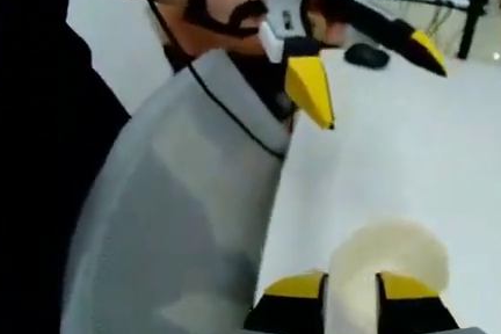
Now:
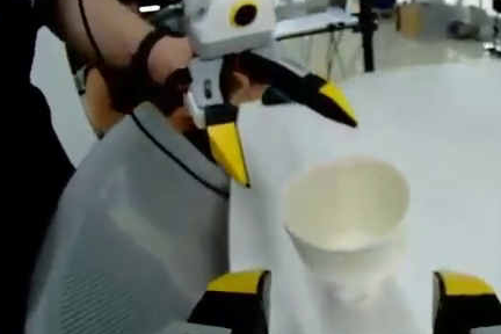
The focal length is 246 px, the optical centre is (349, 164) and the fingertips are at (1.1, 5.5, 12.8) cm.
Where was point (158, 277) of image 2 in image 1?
[200, 235]
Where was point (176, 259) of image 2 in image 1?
[221, 215]
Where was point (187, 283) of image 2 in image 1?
[224, 241]
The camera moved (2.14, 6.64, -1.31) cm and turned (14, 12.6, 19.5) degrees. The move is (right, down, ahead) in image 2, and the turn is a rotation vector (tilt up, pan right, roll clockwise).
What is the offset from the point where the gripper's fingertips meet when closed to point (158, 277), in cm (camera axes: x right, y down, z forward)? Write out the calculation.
Same point in image 1: (200, 235)
Lens distortion: large, but it has little effect on this depth
With the camera's turn undone = (200, 235) rotated by (-14, -12.6, -19.5) degrees = (140, 404)
Shift in y = 404 - 277 = 127 px
Pixels from centre = 404 - 164 = 240 px
Depth = (focal length * move down - pixels from centre * move ahead) / shift = (246 * 6.64 - 240 * (-1.31)) / 127 = (1633.44 - (-314.4)) / 127 = 1947.84 / 127 = 15.3 cm
Right of the camera ~ -17.2 cm
Down from the camera ~ 10.2 cm
From the fingertips = (right, down, depth) - fingertips = (-17.2, 10.2, 15.3) - (1.1, 5.5, 12.8) = (-18.3, 4.7, 2.5) cm
Would the fingertips close on that exact spot? no
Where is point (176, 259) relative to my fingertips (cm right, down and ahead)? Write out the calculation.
Same point in image 1: (221, 215)
Lens distortion: large, but it has little effect on this depth
With the camera's turn undone = (221, 215) rotated by (-14, -12.6, -19.5) degrees = (166, 360)
Shift in y = 360 - 259 = 101 px
Pixels from centre = 360 - 164 = 196 px
Depth = (focal length * move down - pixels from centre * move ahead) / shift = (246 * 6.64 - 196 * (-1.31)) / 101 = (1633.44 - (-256.76)) / 101 = 1890.2 / 101 = 18.7 cm
Right of the camera ~ -17.2 cm
Down from the camera ~ 9.4 cm
From the fingertips = (right, down, depth) - fingertips = (-17.2, 9.4, 18.7) - (1.1, 5.5, 12.8) = (-18.3, 3.9, 5.9) cm
Would the fingertips close on that exact spot? no
